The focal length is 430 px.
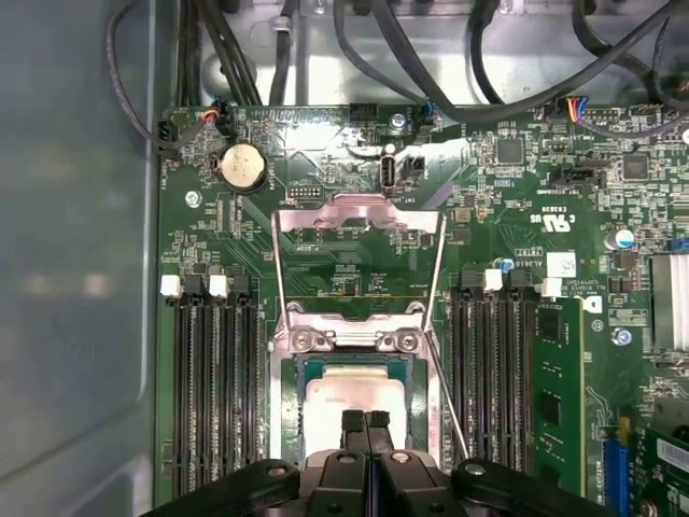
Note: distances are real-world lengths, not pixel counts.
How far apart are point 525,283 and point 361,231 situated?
0.253 feet

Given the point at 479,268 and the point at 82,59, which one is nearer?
the point at 82,59

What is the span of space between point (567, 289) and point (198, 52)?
0.701ft

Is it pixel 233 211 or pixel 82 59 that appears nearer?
pixel 82 59

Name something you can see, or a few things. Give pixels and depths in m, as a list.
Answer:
- cpu cover (356, 214): 0.189 m
- motherboard (322, 140): 0.198 m

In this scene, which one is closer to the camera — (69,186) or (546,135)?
(69,186)

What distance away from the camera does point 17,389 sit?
4.55 inches

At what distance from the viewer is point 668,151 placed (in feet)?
0.642

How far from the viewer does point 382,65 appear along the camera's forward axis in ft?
0.698

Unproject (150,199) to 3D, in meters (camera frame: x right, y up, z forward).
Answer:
(-0.087, 0.029, 0.192)

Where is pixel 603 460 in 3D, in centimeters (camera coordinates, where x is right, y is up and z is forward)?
(11.7, -8.8, 18.9)

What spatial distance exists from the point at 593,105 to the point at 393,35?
0.113 m

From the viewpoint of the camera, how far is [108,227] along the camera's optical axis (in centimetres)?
16.0

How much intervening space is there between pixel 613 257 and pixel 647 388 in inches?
2.37

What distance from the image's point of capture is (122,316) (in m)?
0.170

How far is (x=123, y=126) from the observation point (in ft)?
0.558

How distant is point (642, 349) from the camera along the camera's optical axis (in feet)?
0.626

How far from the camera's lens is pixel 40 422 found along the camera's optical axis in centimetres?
12.4
